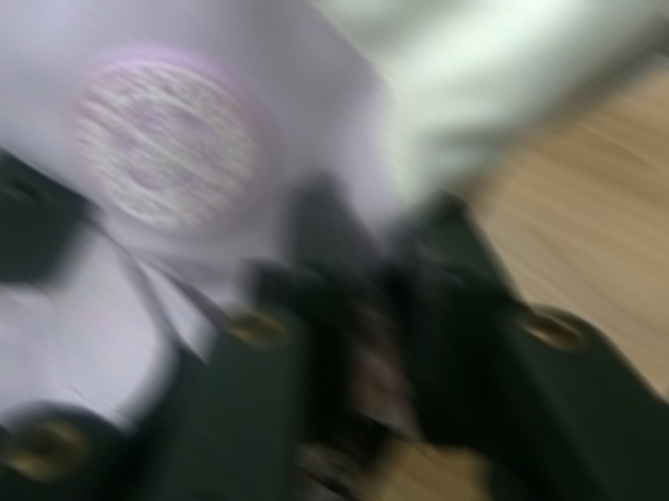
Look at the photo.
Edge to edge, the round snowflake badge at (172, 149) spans 1.1 inches.
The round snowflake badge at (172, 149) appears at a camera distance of 3.7 inches.
